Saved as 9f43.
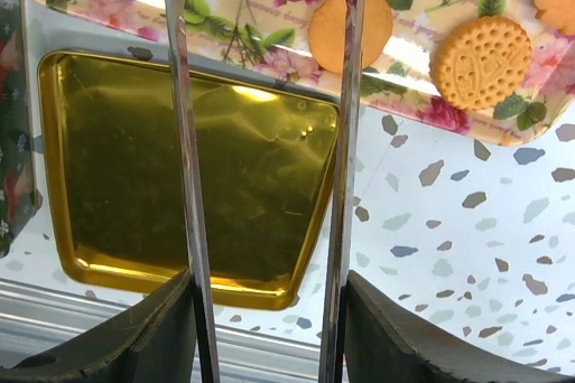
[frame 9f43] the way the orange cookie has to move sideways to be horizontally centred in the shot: left.
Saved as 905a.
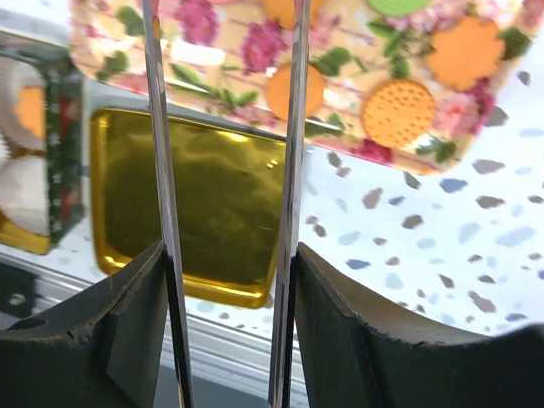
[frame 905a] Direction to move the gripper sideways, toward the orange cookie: right.
